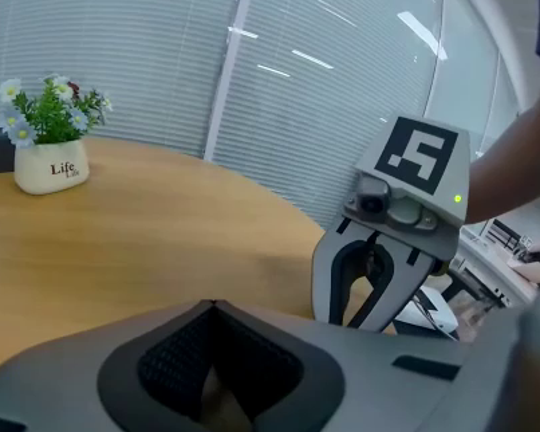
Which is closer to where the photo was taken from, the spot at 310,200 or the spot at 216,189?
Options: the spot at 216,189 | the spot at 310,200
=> the spot at 216,189
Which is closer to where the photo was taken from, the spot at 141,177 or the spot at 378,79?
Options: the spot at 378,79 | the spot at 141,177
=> the spot at 141,177
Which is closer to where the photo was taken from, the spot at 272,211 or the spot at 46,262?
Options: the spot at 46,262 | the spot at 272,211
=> the spot at 46,262
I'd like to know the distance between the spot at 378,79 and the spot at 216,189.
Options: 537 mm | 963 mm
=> 963 mm
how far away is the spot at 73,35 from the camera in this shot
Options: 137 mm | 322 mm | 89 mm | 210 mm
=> 322 mm
